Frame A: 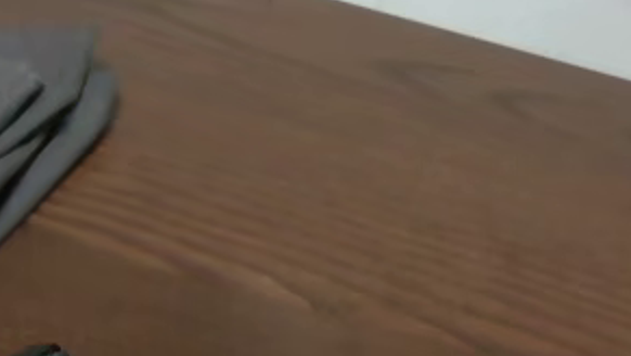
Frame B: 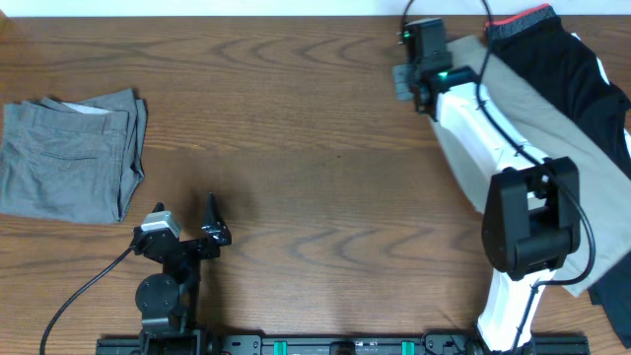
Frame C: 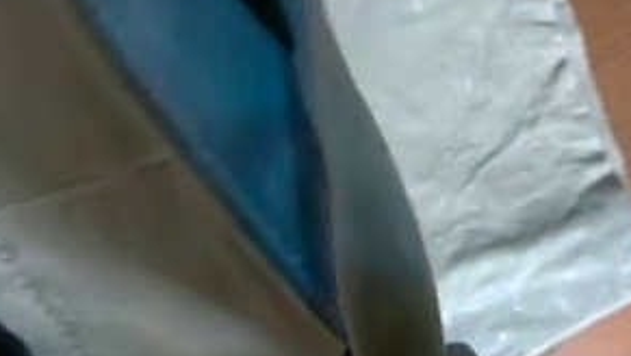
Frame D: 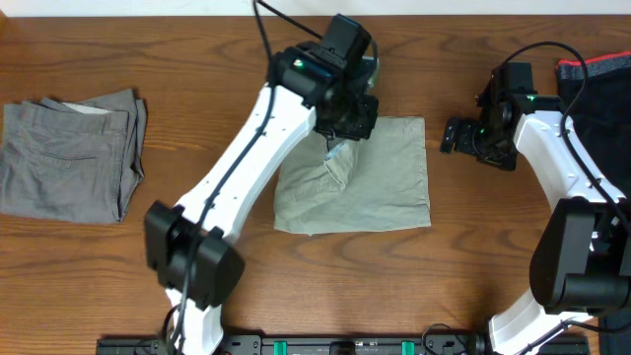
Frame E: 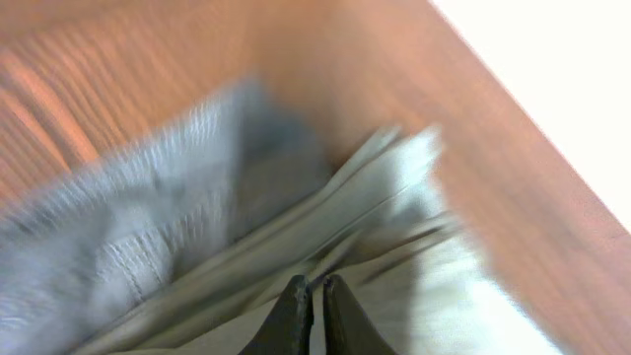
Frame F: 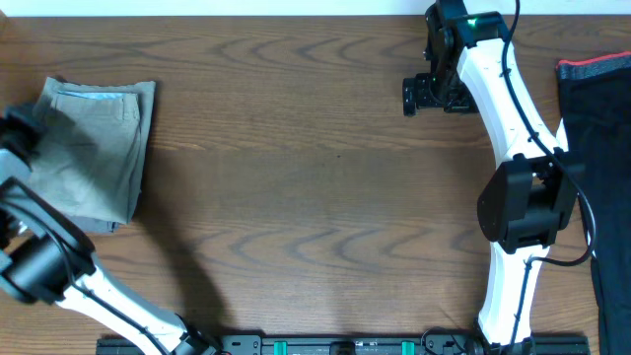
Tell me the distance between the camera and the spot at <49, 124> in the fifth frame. Roughly 155mm.
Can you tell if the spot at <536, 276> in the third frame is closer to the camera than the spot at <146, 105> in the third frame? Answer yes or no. No.
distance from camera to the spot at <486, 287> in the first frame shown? Roughly 359mm.
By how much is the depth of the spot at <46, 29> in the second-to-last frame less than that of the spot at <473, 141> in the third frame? 133mm.
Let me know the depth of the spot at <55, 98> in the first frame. Roughly 390mm.
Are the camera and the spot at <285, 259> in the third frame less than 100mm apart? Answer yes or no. No.
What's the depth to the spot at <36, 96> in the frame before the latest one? Roughly 157mm.
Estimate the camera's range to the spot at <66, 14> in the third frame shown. Roughly 241mm.
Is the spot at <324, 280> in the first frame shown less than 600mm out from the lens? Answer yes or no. Yes.
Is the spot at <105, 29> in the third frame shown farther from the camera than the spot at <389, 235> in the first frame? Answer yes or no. No.
